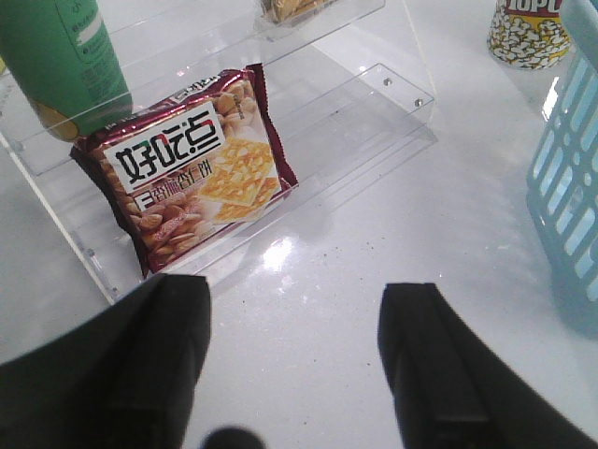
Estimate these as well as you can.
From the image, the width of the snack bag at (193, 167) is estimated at 13.6 cm.
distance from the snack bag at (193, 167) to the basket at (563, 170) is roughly 27.5 cm
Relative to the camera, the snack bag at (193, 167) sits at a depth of 33.1 cm.
